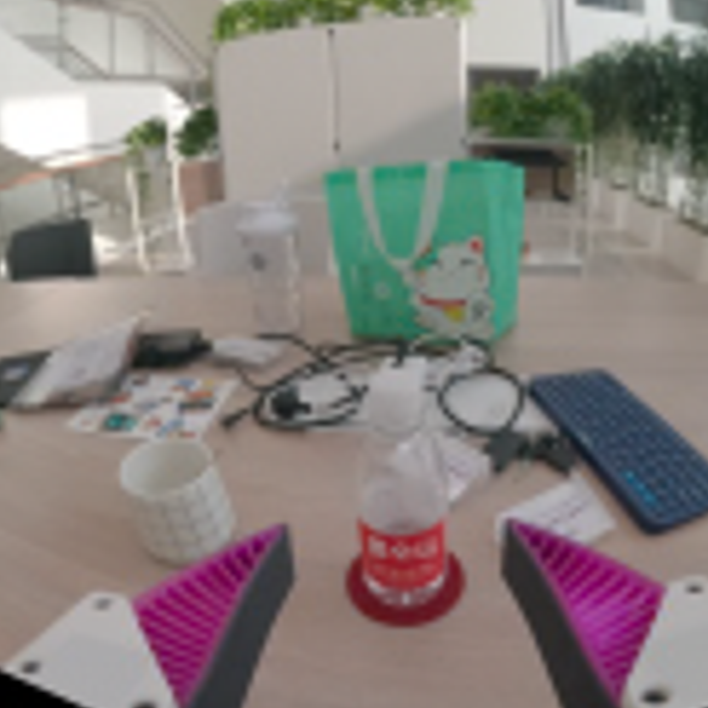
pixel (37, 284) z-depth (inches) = 51
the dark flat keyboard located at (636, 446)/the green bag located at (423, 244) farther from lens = green bag
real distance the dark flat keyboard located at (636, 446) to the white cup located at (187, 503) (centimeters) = 42
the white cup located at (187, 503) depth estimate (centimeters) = 36
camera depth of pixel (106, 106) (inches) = 166
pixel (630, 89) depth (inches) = 136
